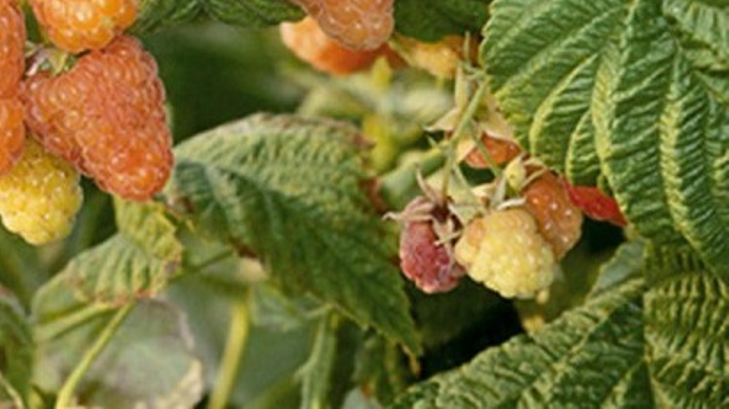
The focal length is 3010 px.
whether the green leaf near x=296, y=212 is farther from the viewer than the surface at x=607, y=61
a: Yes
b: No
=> a
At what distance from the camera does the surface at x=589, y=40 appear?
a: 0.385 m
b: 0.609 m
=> a
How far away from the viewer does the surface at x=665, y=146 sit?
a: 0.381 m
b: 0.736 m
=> a
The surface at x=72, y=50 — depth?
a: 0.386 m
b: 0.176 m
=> a
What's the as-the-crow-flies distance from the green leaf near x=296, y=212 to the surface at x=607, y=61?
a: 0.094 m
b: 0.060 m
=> a
